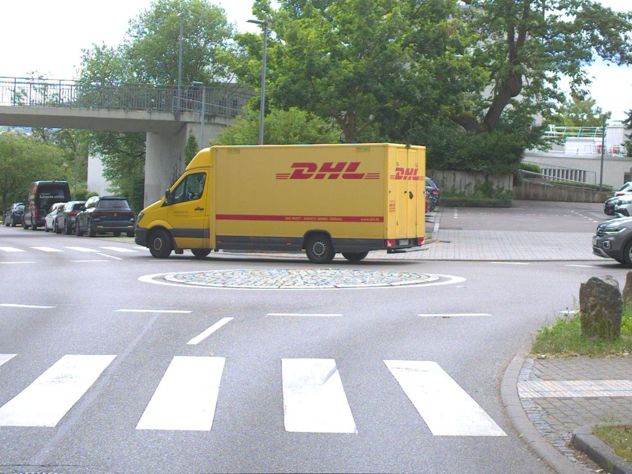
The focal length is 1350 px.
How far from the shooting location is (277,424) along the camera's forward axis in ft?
30.9

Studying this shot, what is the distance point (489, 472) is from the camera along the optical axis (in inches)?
314

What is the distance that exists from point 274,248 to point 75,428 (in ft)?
72.1

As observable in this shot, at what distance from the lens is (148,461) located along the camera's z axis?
8026mm

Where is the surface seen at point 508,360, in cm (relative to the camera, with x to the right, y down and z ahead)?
(189, 120, 1331)

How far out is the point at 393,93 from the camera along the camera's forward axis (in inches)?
1538

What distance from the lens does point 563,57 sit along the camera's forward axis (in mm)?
60898

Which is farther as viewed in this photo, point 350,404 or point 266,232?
point 266,232

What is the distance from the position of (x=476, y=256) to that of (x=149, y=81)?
38.7 m

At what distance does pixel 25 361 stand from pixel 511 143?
50857mm

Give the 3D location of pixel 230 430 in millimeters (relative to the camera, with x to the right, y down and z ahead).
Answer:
(-573, 1290, 9091)

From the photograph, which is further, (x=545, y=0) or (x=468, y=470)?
(x=545, y=0)

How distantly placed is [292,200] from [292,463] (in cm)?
2280

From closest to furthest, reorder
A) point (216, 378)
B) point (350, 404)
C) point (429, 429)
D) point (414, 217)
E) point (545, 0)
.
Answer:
point (429, 429) → point (350, 404) → point (216, 378) → point (414, 217) → point (545, 0)

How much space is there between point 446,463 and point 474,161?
5453 cm

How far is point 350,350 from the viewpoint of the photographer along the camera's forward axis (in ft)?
45.3

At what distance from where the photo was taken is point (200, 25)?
6866 cm

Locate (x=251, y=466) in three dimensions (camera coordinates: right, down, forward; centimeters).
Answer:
(-37, 133, 788)

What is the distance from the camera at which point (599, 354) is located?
43.6ft

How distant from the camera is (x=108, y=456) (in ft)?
26.4

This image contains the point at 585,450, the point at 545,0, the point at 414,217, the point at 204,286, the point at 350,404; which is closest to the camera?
the point at 585,450

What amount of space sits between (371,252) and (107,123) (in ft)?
107
